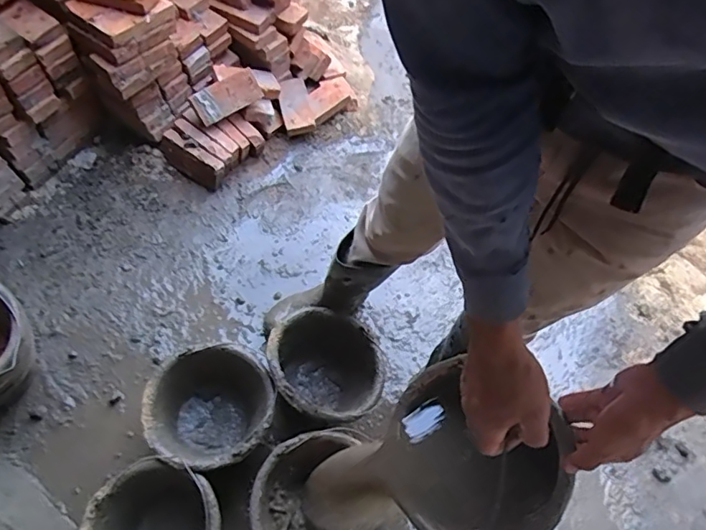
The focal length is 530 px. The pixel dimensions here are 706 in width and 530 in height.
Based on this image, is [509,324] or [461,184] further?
[509,324]

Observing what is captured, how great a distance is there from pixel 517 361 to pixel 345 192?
113.6 centimetres

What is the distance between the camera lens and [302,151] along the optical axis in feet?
5.326

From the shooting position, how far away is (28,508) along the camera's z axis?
1036 millimetres

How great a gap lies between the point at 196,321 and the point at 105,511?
1.510 feet

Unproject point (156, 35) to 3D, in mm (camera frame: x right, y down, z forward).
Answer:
(-491, -573, 1304)

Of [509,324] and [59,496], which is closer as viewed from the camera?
[509,324]

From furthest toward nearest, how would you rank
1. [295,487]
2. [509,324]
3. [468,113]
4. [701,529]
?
1. [701,529]
2. [295,487]
3. [509,324]
4. [468,113]

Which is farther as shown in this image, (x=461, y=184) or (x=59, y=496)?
(x=59, y=496)

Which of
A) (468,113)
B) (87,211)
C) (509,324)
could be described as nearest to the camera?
(468,113)

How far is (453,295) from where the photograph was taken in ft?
4.620

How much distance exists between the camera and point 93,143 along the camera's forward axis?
60.33 inches

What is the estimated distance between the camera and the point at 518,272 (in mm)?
479

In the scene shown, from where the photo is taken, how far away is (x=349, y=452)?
0.902m

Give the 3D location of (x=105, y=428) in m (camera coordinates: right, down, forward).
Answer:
(-0.564, 0.372, 1.184)

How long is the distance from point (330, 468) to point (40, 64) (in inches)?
46.53

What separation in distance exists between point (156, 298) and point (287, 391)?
0.498m

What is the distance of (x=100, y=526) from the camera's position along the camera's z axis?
0.984 metres

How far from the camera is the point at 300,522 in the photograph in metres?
1.056

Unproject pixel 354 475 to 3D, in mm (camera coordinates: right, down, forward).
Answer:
(2, 324, 819)

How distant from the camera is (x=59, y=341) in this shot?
1.256 m

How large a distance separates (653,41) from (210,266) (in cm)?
125.5

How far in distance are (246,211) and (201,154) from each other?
197 millimetres
